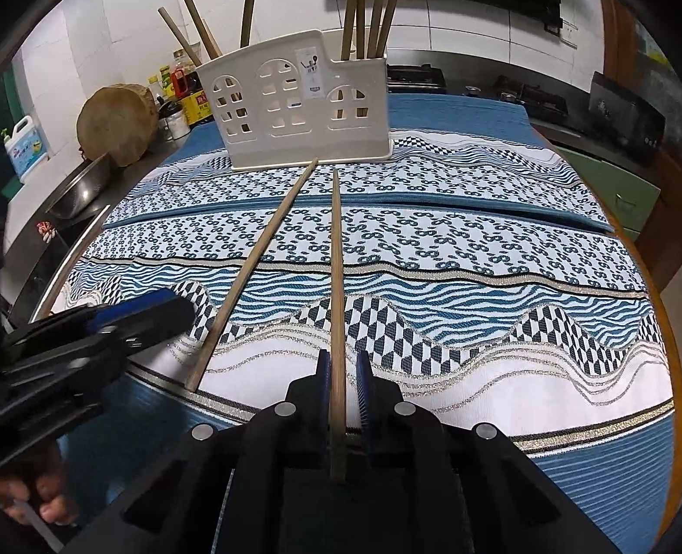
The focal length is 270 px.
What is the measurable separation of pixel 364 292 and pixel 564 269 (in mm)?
149

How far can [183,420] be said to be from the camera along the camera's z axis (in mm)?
117

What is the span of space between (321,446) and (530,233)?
0.201 m

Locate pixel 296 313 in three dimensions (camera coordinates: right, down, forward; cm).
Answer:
(-2.6, 2.1, 15.3)

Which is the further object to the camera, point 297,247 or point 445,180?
point 445,180

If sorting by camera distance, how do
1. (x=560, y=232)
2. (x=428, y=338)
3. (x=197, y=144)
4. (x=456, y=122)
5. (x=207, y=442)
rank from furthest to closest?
(x=197, y=144)
(x=456, y=122)
(x=560, y=232)
(x=428, y=338)
(x=207, y=442)

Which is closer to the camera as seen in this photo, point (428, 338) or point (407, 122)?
point (428, 338)

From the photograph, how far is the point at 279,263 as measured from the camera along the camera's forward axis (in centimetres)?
18.1

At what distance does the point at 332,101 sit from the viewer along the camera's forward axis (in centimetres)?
21.0

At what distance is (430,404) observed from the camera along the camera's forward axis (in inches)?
4.34

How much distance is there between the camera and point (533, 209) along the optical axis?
0.180 metres

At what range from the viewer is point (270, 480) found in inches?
1.89

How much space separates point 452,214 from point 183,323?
0.195 metres

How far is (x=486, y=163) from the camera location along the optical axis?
23.0cm

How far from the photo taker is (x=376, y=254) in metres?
0.173

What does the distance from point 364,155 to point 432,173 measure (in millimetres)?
73

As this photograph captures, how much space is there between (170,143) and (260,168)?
1.966 ft

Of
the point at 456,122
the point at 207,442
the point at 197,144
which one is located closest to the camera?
the point at 207,442

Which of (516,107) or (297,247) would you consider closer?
(297,247)

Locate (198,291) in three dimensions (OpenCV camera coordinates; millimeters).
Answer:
(-104, 10, 176)

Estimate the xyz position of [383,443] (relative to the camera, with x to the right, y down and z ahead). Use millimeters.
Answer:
(12, 48, 66)

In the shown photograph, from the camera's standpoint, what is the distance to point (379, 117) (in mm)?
221

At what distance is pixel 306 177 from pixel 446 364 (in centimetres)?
20.4
